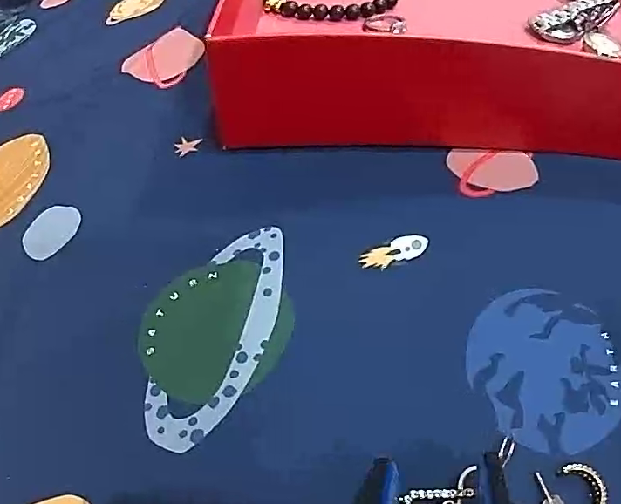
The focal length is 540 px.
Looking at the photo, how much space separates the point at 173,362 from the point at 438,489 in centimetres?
8.2

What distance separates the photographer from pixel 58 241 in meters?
0.180

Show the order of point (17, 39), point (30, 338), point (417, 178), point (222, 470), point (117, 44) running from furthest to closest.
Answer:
1. point (17, 39)
2. point (117, 44)
3. point (417, 178)
4. point (30, 338)
5. point (222, 470)

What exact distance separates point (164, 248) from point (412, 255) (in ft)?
0.267

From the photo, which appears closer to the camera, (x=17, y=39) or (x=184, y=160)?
(x=184, y=160)

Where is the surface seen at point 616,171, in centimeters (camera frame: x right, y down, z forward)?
(11.9, -3.6, 18.9)

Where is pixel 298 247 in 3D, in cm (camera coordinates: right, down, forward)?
(-0.4, -0.2, 17.2)

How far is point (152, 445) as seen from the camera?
0.448 ft

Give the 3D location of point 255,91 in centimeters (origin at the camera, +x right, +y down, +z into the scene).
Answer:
(-2.0, -5.4, 17.6)

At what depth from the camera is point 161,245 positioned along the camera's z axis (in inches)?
6.91

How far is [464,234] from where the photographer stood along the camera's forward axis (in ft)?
0.564

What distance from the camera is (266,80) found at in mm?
173

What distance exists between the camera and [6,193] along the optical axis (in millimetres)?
199

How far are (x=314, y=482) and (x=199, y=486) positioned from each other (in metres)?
0.031

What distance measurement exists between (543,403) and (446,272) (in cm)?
5.0

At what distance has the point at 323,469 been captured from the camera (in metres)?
0.131

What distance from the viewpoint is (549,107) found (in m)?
0.176

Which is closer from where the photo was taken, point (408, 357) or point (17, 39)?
point (408, 357)

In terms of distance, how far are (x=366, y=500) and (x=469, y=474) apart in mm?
45

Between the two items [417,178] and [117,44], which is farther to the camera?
[117,44]

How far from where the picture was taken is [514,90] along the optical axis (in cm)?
17.0

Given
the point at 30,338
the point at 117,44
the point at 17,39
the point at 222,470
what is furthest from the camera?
the point at 17,39

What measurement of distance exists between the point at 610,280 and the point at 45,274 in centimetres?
19.4
